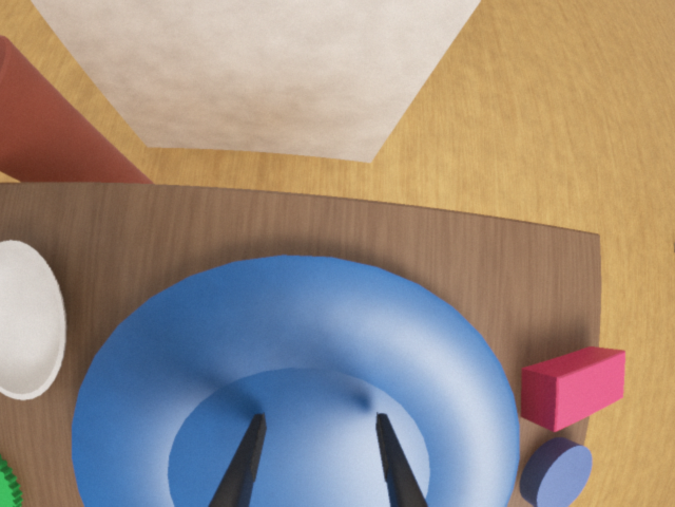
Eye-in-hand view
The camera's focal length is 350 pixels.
1. From where this photo was taken, how far away is the plate at pixel [306, 386], in inches?
~6.2 inches
2. How much is the distance from the gear at pixel [1, 470] to the bowl at pixel [16, 320], in inches?
~4.2 inches
3. Which is closest to the camera between the bowl at pixel [16, 320] and the cylinder at pixel [556, 473]?
The bowl
